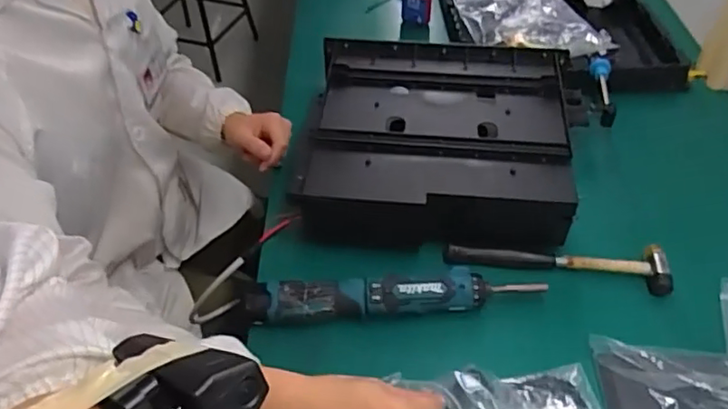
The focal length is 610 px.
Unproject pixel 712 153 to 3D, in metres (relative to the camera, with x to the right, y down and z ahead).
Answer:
(0.476, -0.070, 0.834)

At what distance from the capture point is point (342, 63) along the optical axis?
852 mm

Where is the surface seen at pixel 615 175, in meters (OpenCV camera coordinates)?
(0.353, -0.040, 0.856)

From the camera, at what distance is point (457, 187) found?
2.256ft

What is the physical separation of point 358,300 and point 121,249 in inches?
15.47

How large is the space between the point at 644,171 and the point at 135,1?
2.416 feet

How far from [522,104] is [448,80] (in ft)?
0.339

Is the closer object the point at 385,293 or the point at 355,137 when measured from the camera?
the point at 385,293

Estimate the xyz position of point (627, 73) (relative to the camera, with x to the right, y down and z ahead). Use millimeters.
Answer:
(404, -201, 937)

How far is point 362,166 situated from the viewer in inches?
28.50

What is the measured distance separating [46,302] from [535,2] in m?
0.949

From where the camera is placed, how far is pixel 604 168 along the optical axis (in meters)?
0.854

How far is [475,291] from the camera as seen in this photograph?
663 mm

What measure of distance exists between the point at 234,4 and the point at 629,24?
194.4 centimetres

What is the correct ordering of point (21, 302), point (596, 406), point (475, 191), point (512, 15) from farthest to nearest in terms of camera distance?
point (512, 15) → point (475, 191) → point (596, 406) → point (21, 302)

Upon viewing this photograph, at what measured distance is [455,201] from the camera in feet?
2.240

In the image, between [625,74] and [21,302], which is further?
[625,74]

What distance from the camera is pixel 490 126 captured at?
76.6 cm

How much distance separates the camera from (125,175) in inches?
31.68

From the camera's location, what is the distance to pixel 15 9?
617mm

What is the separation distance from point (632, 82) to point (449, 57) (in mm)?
319

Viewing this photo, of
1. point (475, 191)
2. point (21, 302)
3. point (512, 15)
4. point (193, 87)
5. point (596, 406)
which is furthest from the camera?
point (512, 15)

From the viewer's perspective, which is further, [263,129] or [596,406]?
[263,129]
